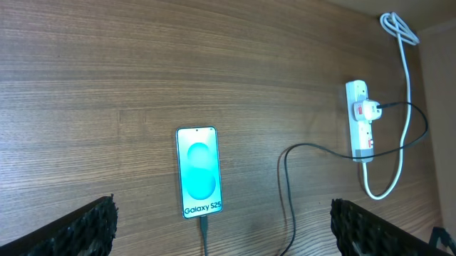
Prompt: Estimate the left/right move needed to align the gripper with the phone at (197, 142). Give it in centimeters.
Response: 5 cm to the left.

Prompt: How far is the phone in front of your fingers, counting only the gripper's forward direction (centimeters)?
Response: 27 cm.

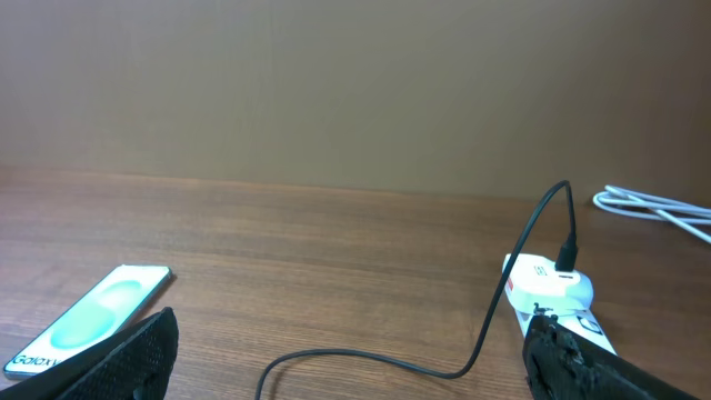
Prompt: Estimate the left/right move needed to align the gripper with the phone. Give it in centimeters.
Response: 24 cm to the left.

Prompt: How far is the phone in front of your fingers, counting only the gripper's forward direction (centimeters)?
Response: 19 cm.

